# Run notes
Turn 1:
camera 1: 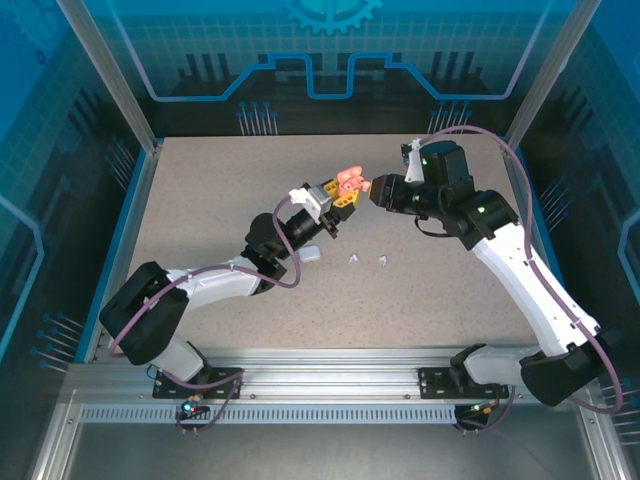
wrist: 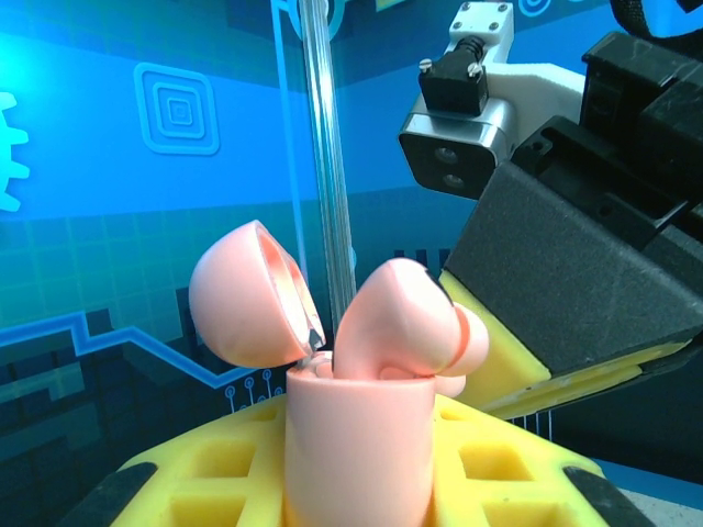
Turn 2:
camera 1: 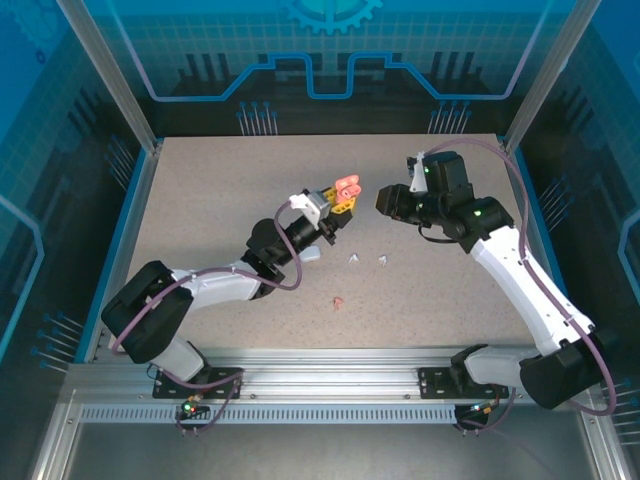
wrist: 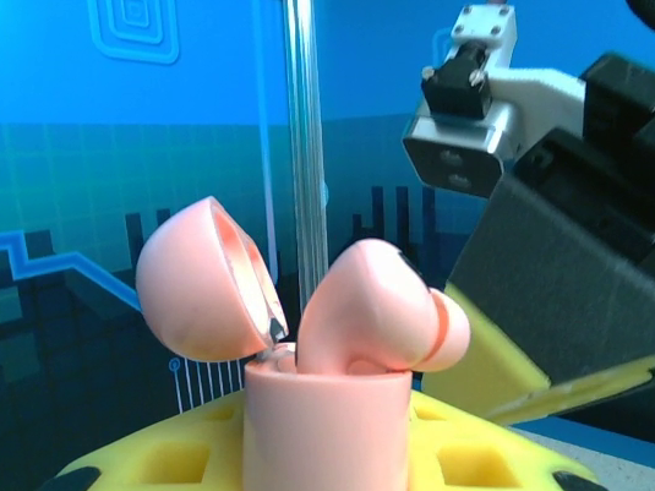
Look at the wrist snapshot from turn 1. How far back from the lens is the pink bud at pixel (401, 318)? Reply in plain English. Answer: Looks like 5.9cm.
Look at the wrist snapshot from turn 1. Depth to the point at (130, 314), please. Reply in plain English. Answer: Roughly 53.1cm.
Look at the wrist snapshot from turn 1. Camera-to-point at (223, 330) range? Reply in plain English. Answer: I'd estimate 6.3cm.
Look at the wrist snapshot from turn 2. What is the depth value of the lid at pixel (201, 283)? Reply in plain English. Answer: 6.0cm.
